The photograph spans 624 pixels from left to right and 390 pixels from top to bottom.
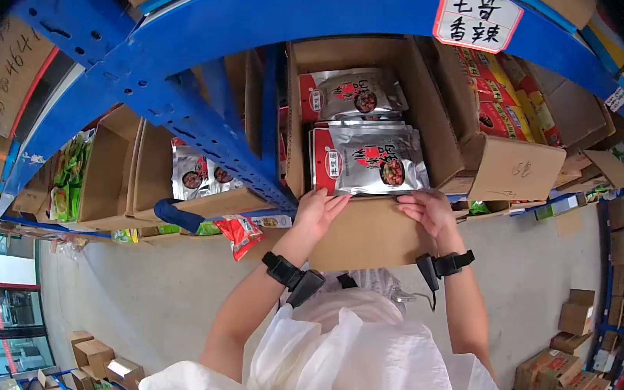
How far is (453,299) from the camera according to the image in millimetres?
324

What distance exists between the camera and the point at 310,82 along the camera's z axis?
572mm

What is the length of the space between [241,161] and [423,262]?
0.355 m

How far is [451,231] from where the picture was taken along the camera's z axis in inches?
13.95

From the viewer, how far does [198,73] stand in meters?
0.173

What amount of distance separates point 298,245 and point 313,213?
0.059m

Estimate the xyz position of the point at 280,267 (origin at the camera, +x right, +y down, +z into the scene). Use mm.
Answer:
(-48, 110, 349)

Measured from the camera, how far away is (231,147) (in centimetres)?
27.8

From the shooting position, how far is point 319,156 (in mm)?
497

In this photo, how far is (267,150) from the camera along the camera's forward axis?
0.493m

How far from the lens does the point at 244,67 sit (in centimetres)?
53.0

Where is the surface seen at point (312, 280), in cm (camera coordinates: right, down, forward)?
(0.2, 13.2, 35.2)

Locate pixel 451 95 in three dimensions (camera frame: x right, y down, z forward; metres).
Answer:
(0.262, -0.192, 0.363)

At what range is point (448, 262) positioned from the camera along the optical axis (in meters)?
0.342
